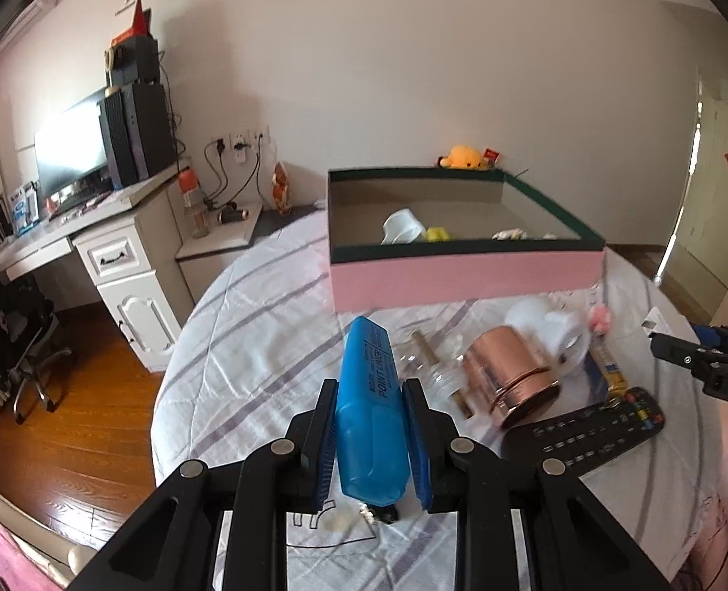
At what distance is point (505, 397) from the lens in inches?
5.70

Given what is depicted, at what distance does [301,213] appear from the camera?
124.3 centimetres

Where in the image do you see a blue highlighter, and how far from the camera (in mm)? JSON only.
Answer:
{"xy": [373, 404], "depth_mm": 93}

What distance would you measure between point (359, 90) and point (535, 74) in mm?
917

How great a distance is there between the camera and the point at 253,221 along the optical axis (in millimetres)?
1126

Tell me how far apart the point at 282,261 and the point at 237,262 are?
5.6cm

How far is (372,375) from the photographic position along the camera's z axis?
11.0 cm

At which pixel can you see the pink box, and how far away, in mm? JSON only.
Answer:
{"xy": [465, 280], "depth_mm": 248}

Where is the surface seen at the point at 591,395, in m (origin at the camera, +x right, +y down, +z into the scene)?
(0.165, 0.071, 0.169)

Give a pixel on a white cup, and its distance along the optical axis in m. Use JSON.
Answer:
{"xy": [402, 228], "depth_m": 0.264}

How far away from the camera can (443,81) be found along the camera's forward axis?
1.079 metres

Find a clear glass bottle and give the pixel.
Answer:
(435, 360)

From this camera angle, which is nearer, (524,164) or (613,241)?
(524,164)

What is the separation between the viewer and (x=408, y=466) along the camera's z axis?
7.9cm

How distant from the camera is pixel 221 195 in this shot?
3.966 ft

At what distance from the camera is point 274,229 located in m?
1.128

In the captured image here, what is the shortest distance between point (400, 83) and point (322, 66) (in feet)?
1.103

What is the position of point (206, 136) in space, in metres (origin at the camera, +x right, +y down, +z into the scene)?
(-0.673, -0.686, 1.056)

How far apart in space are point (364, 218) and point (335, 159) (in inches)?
38.96

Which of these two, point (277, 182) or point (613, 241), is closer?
point (277, 182)

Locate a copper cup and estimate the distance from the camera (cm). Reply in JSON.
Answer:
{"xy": [511, 379], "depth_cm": 14.7}

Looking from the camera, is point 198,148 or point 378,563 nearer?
point 378,563
